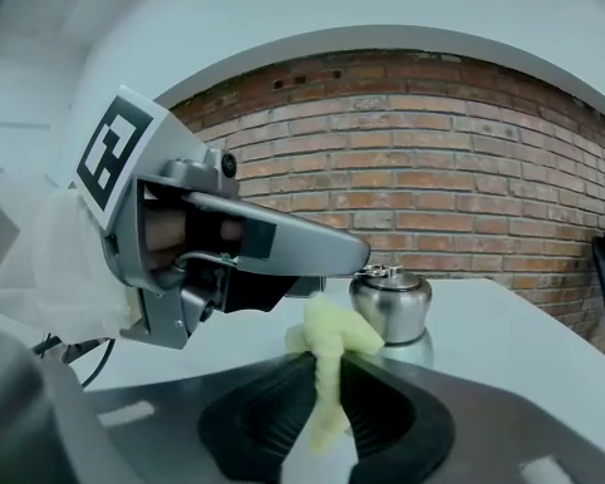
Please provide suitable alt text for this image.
A gripper holds a pale yellow item over a white table, near a second grey device and in front of a brick wall.
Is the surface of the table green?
No, it is white.
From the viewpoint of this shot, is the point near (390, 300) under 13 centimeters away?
Yes.
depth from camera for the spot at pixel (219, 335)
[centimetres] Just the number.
28.4
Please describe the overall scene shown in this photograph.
A gripper with black fingertips holds a soft, pale yellow item above a white table. Behind it are a shiny metal jar-like object and a second grey hand-held device bearing a black-and-white square marker, with fingers visible inside it. A brick wall framed by a white arch fills the background.
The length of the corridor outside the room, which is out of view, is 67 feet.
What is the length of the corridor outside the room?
The corridor outside the room is 67 feet long.
